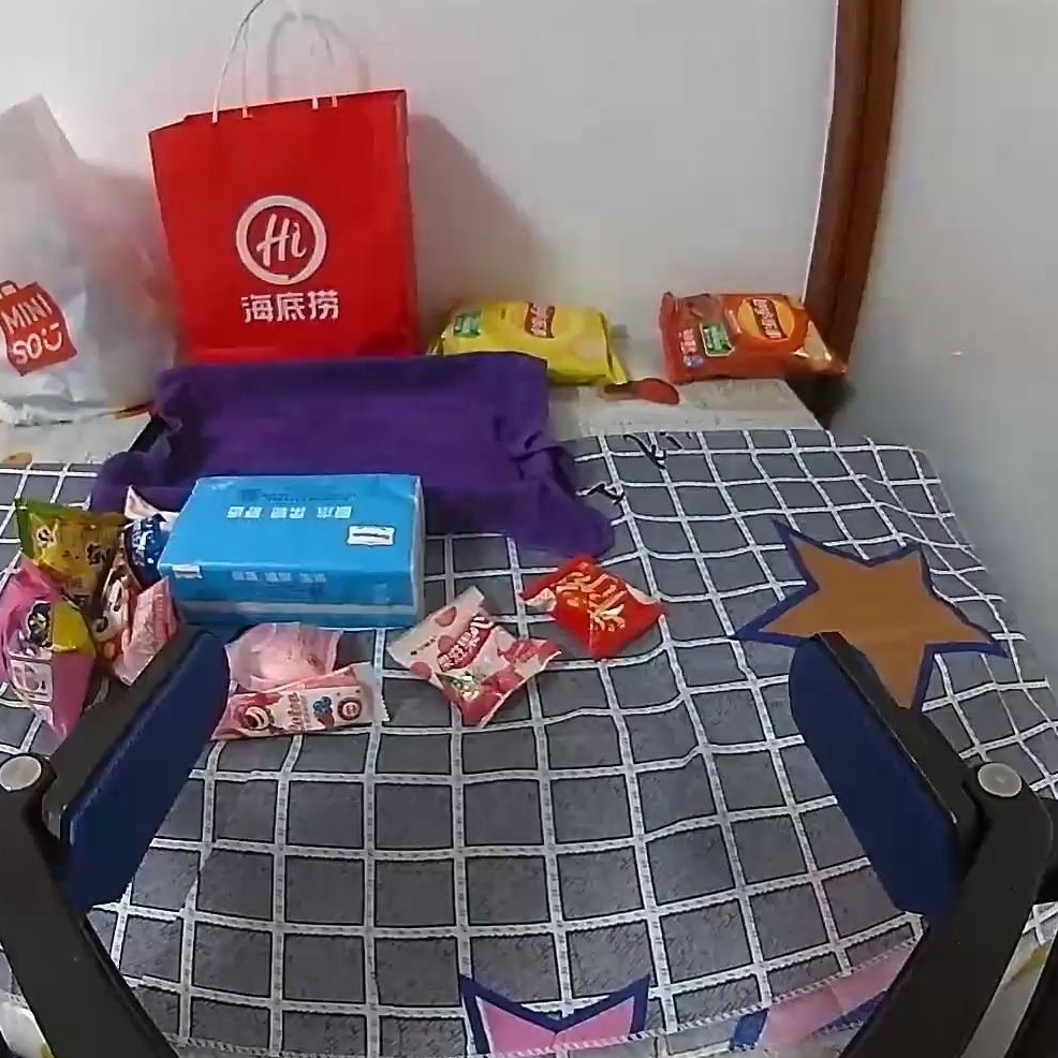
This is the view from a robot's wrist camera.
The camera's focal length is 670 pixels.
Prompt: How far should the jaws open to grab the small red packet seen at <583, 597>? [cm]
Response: 4 cm

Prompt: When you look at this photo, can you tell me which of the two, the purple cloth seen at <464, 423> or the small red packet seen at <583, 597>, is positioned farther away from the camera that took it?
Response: the purple cloth

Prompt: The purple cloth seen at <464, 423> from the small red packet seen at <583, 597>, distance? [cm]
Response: 23 cm

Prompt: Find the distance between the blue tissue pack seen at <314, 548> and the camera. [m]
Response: 0.36 m

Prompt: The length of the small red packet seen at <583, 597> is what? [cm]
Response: 6 cm

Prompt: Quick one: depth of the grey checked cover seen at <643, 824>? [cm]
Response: 27 cm

